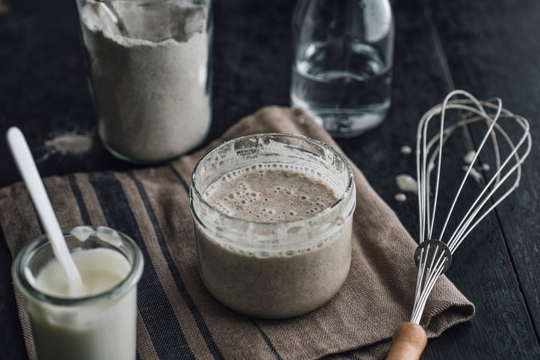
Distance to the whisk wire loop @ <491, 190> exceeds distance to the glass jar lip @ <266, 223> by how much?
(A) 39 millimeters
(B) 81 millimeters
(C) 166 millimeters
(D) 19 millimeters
C
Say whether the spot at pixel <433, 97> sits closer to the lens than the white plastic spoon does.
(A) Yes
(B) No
B
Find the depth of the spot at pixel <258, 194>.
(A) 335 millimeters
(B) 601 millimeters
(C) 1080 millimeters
B
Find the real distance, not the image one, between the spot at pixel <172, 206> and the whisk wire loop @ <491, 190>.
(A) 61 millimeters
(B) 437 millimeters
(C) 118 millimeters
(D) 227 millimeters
D
